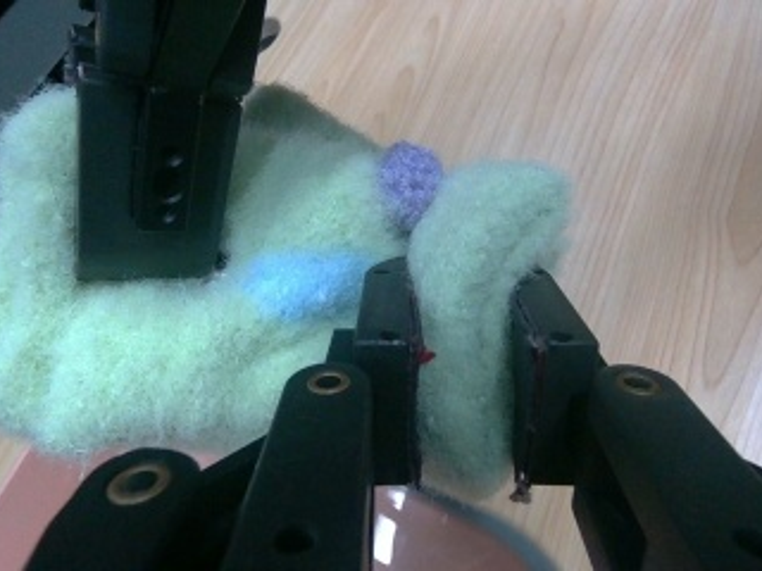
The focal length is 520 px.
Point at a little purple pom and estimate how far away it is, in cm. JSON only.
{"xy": [410, 162], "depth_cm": 9.7}
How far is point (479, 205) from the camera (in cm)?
9.1
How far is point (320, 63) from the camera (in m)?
0.40
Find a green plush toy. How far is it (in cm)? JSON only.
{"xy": [98, 367], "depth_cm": 10.4}
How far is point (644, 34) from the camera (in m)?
0.30
